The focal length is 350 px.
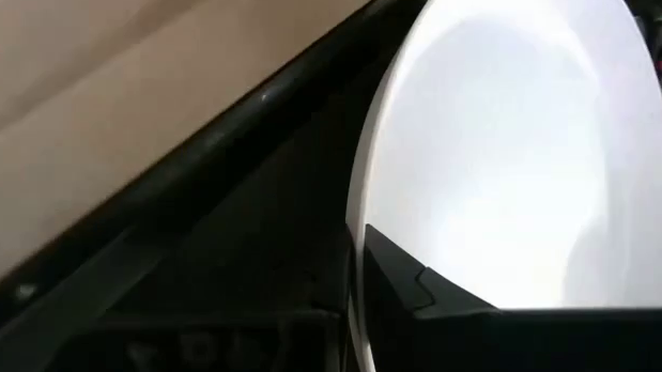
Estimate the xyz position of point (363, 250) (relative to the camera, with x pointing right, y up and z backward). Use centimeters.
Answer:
(0.8, -1.6, -8.9)

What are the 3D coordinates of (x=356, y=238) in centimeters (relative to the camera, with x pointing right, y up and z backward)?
(0.7, -1.4, -9.5)

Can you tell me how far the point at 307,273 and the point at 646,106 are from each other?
0.739 feet

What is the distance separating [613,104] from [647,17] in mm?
143

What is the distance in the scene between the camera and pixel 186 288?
111mm

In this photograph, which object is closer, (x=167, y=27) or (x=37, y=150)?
(x=37, y=150)

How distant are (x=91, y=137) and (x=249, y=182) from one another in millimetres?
52

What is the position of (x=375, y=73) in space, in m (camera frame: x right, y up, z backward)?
(0.022, 0.055, -0.171)

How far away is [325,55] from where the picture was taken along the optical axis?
13.6cm

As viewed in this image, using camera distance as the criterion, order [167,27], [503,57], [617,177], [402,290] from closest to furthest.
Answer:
[402,290]
[167,27]
[503,57]
[617,177]

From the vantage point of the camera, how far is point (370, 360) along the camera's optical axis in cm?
9.3

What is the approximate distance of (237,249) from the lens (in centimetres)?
12.2

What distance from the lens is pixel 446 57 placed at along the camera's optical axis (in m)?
0.136

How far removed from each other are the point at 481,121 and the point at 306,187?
8.3 cm

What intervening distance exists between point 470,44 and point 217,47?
0.332 feet

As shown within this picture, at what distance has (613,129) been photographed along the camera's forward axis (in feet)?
0.646

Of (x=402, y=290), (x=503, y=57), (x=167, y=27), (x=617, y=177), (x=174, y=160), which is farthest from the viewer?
(x=617, y=177)

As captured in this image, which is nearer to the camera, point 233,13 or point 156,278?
point 156,278

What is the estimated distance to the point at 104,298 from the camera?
0.316 ft

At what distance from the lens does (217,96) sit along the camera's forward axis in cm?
13.0

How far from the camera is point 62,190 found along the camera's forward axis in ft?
0.329

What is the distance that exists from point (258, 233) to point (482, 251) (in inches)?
3.88

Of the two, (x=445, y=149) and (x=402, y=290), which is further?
(x=445, y=149)
